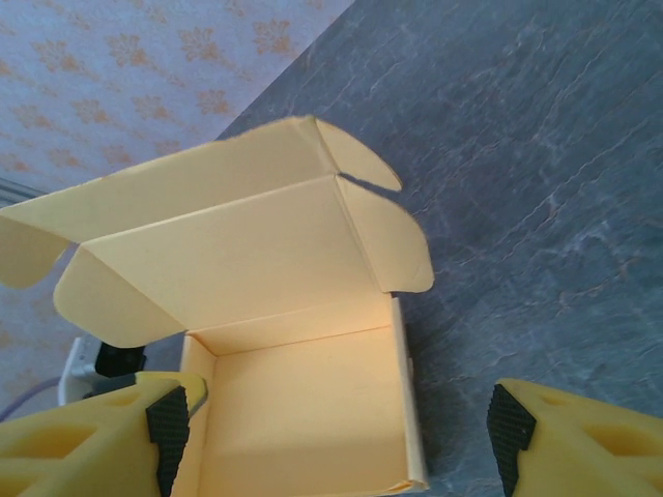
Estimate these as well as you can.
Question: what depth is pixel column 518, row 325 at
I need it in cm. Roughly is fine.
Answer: 22 cm

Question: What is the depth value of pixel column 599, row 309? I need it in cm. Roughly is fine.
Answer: 20 cm

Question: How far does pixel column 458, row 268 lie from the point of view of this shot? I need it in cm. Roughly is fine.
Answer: 26 cm

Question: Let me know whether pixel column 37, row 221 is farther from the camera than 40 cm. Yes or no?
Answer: no

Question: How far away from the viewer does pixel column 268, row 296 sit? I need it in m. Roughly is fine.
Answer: 0.25 m

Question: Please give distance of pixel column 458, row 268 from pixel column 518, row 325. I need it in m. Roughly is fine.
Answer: 0.05 m

